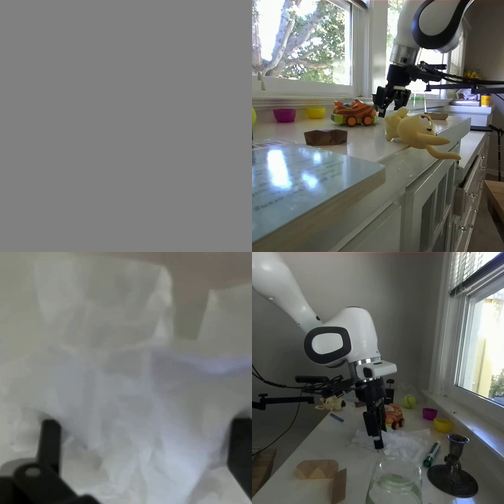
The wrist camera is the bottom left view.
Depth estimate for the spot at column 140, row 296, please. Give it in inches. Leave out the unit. 5.3
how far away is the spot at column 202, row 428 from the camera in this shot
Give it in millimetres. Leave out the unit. 149
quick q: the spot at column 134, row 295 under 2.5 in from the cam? No.
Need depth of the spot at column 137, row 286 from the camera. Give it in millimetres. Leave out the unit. 133
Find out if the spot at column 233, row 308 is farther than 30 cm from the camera No.
